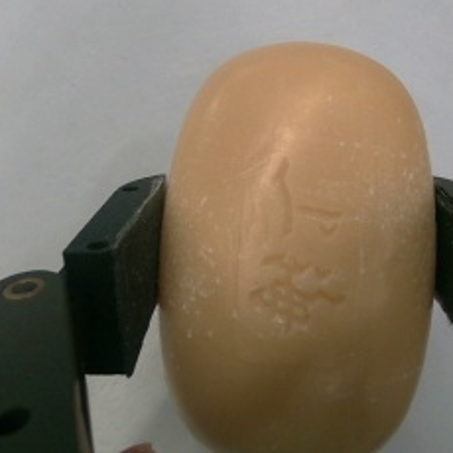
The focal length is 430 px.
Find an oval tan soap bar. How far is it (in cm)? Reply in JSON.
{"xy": [296, 294], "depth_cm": 8.0}
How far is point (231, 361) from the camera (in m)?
0.08
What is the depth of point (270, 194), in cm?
8.2
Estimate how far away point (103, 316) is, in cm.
7.6
